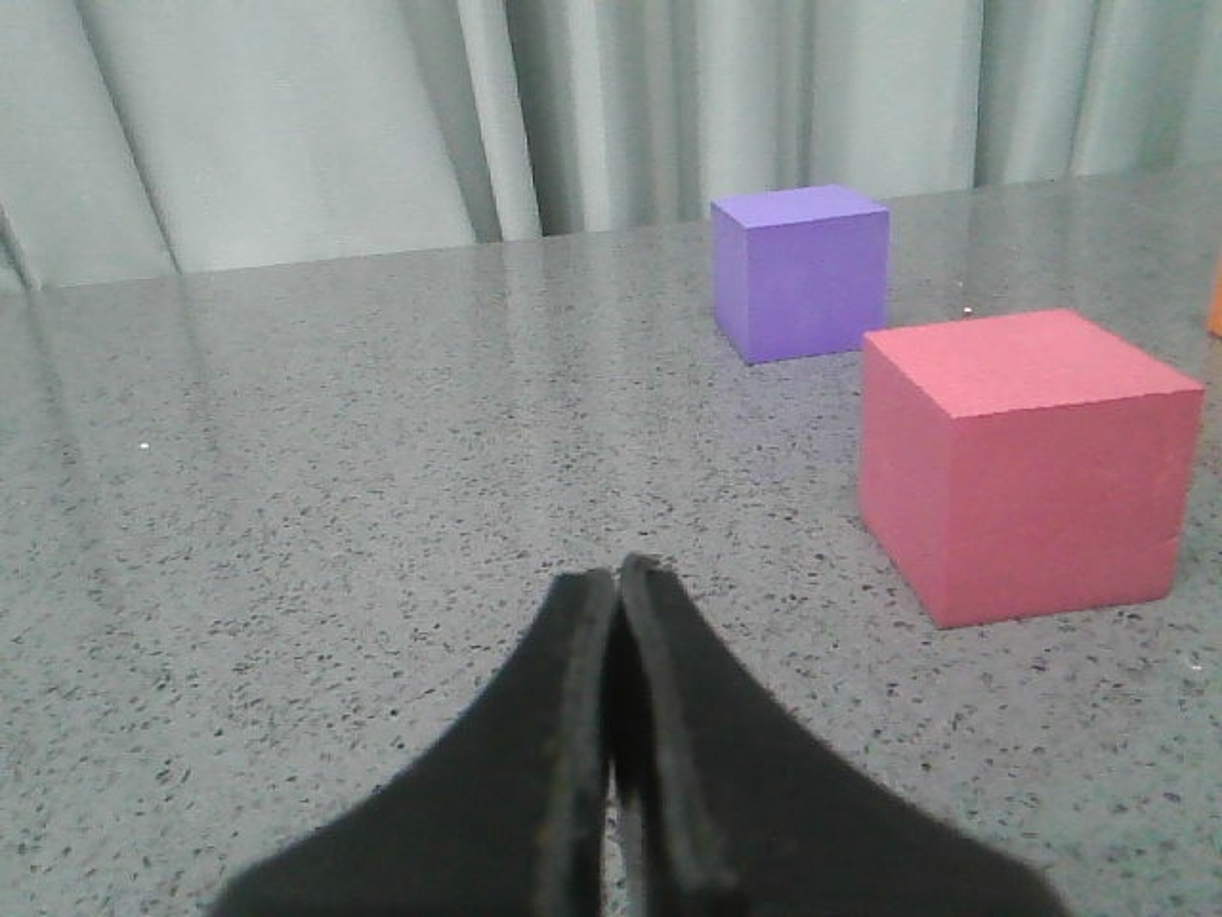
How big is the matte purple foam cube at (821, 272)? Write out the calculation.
Real size ~ 7.8 cm
Edges: (714, 276), (884, 271)
Size in the image = sqrt((884 - 714)**2 + (276 - 271)**2) = 170 px
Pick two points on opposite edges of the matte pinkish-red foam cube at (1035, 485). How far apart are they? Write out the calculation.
Real size ~ 8.0 cm
Edges: (1015, 316), (1050, 612)
Size in the image = sqrt((1050 - 1015)**2 + (612 - 316)**2) = 298 px
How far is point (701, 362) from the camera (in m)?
0.408
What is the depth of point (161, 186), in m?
0.604
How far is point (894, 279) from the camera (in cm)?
49.0
